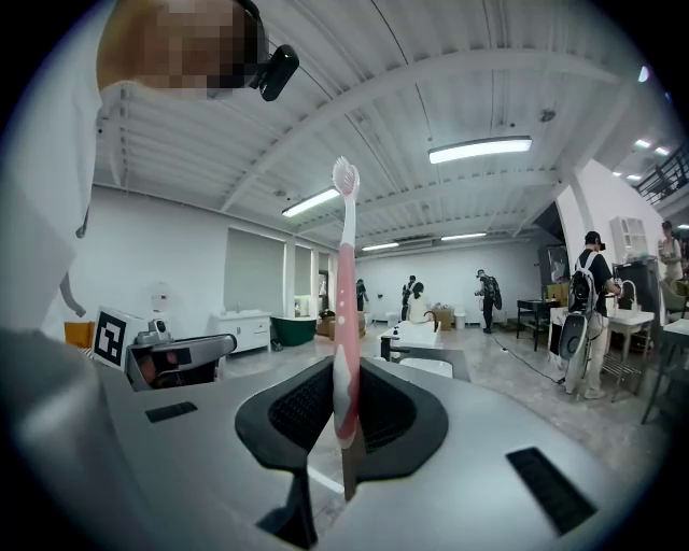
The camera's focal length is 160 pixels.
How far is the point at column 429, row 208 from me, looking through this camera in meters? Looks like 3.13 metres.
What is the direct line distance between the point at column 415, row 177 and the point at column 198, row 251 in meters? Approximately 3.95 metres.
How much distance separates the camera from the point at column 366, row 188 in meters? I'd estimate 2.58 metres.
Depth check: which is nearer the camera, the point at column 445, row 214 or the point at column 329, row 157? It's the point at column 329, row 157.
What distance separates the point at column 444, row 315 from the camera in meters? 4.20 metres.
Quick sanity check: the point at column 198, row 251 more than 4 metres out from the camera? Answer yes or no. No.
